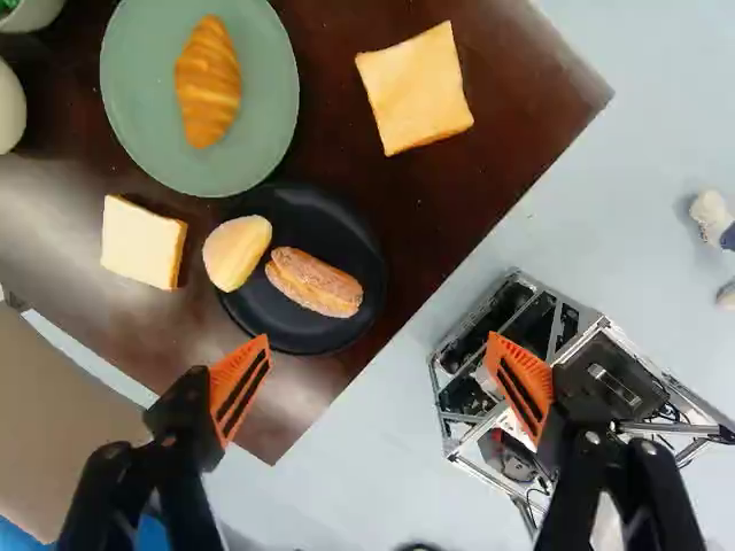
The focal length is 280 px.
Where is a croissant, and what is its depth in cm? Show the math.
Location: (207, 86)
Edge pixels: (175, 86), (240, 75)
Span in pixels = √((240 - 175)² + (86 - 75)²) = 66 px
Real span ≈ 8.2 cm
Depth = focal length × real span / span in pixels = 280 × 8.2 / 66 = 34.8 cm
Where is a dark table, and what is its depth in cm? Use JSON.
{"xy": [391, 219], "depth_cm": 38.3}
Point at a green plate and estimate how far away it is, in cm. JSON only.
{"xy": [131, 62], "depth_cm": 33.3}
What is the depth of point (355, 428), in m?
1.442
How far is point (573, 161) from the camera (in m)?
1.012
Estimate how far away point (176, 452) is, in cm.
10.1
